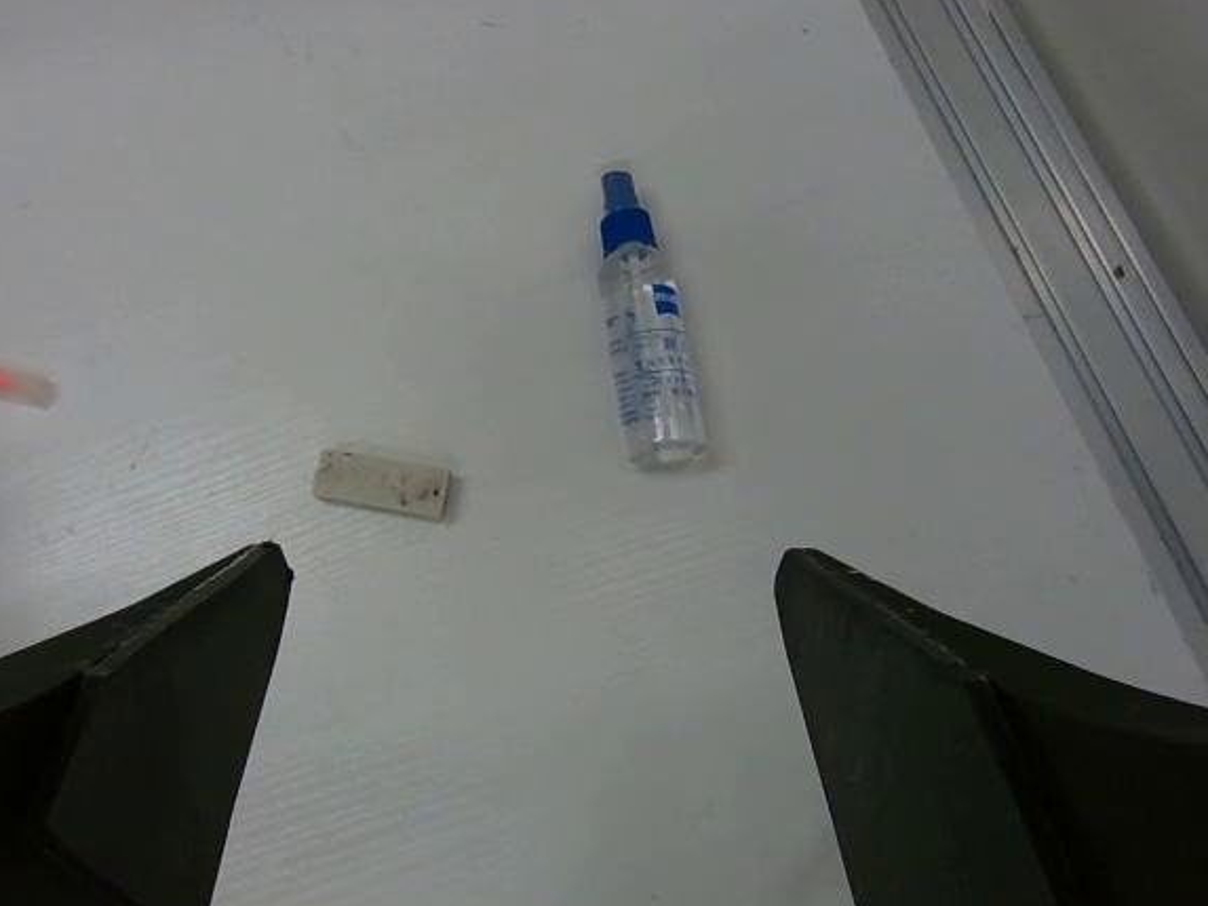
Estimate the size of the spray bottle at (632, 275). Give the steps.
Physical span: about 13.2 cm
Endpoints: (610, 167), (672, 467)
Span in pixels = sqrt((672 - 610)^2 + (467 - 167)^2) = 306 px
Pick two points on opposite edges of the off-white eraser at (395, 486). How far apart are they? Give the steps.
Physical span: about 5.5 cm
Endpoints: (317, 472), (447, 496)
Span in pixels = sqrt((447 - 317)^2 + (496 - 472)^2) = 132 px
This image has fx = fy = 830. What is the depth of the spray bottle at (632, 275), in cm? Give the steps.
Distance from the camera = focal length * physical span / span in pixels = 830 * 13.2 / 306 = 35.8 cm
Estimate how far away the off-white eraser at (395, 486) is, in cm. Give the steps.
Distance from the camera = focal length * physical span / span in pixels = 830 * 5.5 / 132 = 34.6 cm
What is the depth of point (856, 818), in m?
0.112
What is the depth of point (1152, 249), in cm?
39.1
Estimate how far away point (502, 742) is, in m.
0.315
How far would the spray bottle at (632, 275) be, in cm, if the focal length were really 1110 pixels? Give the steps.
Distance from the camera = focal length * physical span / span in pixels = 1110 * 13.2 / 306 = 47.9 cm
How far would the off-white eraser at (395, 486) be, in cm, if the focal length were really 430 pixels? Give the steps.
Distance from the camera = focal length * physical span / span in pixels = 430 * 5.5 / 132 = 17.9 cm
